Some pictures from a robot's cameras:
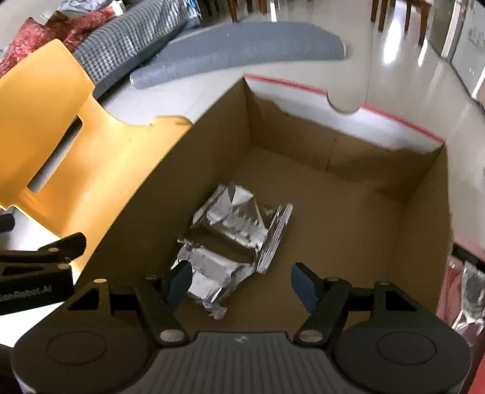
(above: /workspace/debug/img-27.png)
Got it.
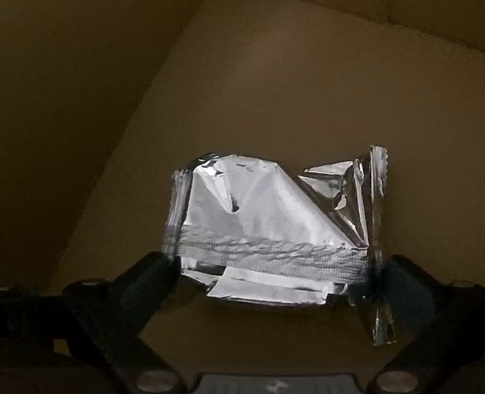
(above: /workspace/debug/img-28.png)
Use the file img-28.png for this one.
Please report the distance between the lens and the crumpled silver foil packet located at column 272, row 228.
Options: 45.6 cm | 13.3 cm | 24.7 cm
13.3 cm
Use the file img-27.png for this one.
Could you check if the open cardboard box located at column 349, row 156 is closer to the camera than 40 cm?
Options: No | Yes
Yes
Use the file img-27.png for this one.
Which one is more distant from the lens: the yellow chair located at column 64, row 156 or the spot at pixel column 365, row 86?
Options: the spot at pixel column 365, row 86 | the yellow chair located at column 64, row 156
the spot at pixel column 365, row 86
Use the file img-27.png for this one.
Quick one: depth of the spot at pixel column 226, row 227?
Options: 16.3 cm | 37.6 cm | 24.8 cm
24.8 cm
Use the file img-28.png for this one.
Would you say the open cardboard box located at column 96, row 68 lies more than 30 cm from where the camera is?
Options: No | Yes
No
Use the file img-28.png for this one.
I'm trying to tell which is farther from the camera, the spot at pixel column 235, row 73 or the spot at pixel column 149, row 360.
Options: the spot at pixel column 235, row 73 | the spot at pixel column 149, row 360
the spot at pixel column 235, row 73
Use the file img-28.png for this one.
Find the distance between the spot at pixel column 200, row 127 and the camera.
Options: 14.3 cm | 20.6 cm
20.6 cm
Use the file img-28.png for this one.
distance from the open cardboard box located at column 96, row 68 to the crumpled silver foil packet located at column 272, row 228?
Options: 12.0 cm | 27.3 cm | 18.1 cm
12.0 cm
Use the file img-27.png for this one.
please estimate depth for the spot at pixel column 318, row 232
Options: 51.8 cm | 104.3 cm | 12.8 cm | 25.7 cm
25.7 cm
